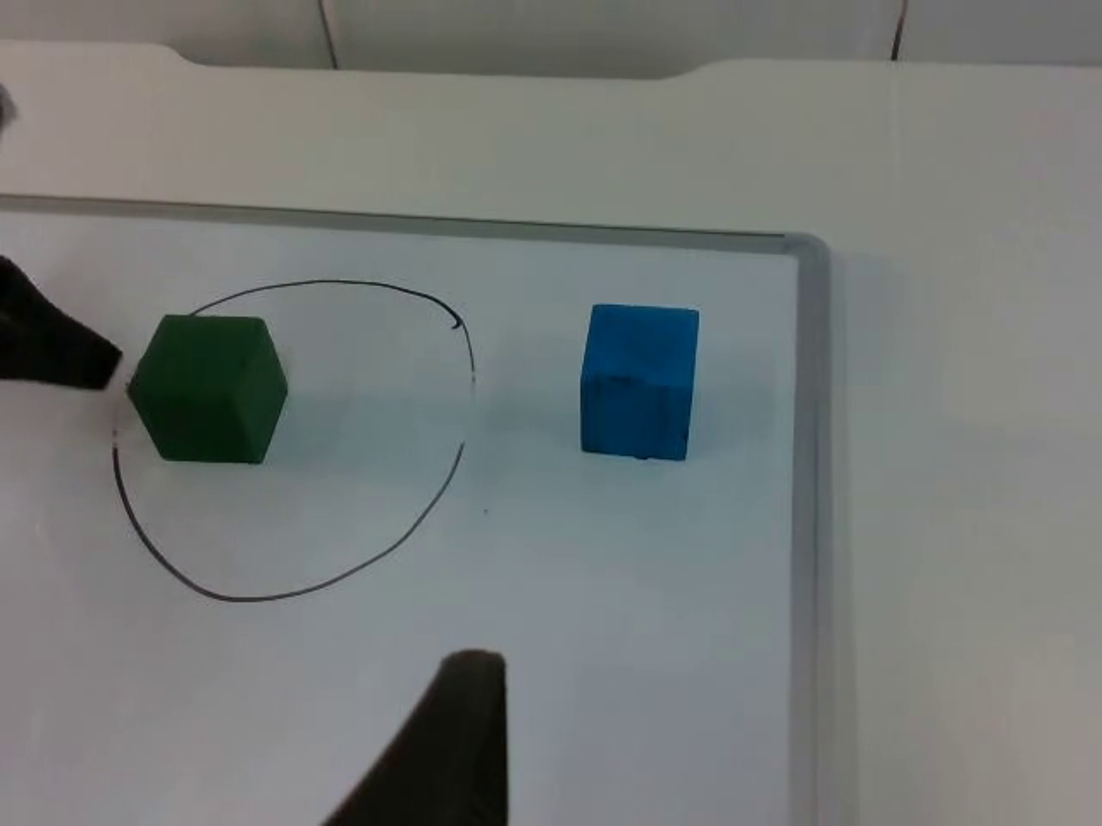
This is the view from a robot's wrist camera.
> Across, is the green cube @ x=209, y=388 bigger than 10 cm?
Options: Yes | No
No
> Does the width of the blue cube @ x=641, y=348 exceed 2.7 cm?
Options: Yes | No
Yes
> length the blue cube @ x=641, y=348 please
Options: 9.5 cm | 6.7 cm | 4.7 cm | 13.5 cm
6.7 cm
